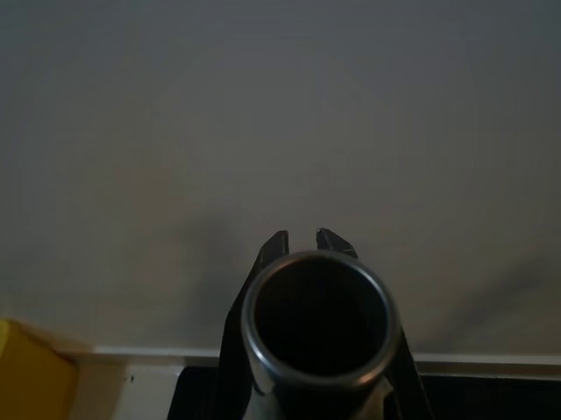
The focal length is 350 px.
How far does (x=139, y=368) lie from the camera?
33.14 inches

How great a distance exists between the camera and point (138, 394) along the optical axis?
0.81 m

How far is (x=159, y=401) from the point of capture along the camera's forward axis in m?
0.79

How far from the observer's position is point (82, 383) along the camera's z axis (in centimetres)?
85.9

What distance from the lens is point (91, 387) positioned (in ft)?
2.80

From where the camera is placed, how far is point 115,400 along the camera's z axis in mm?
821

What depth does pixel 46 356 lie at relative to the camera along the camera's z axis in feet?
2.65

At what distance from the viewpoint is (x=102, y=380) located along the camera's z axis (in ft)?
2.81
